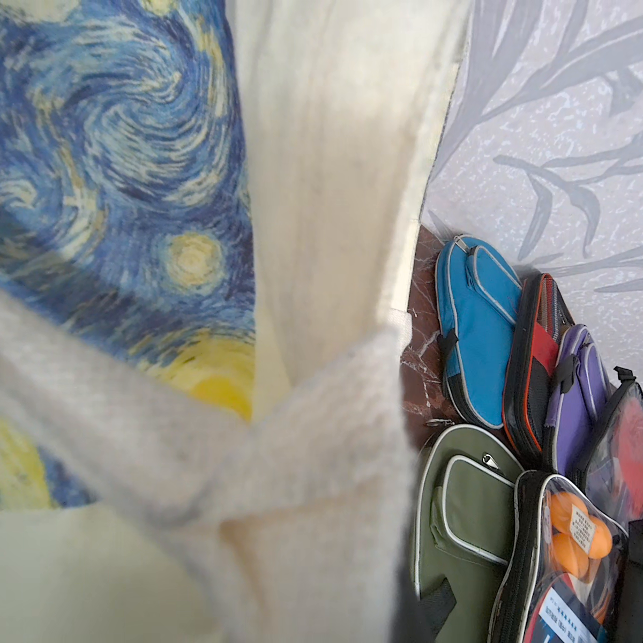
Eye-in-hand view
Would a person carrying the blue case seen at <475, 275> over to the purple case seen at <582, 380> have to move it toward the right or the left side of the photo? Right.
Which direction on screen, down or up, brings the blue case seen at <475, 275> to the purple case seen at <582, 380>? Down.
